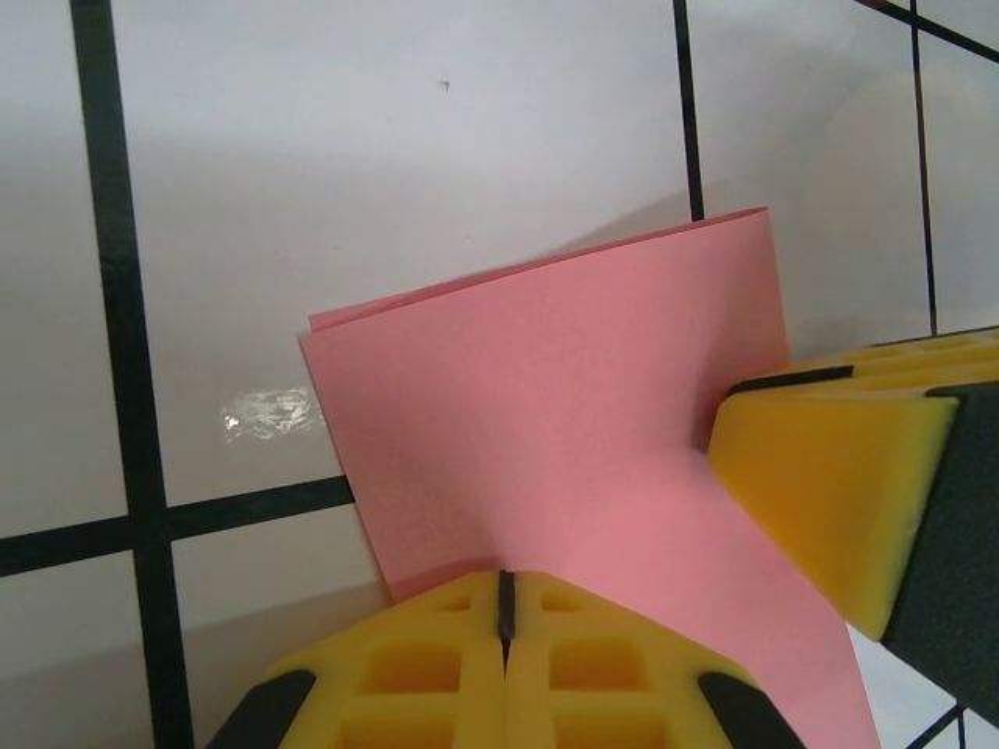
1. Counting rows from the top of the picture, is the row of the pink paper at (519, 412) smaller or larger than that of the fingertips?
smaller
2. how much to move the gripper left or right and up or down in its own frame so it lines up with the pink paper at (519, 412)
right 2 millimeters / up 24 millimeters
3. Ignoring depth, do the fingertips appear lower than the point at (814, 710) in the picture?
no
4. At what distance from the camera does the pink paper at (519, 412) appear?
about 98 millimeters
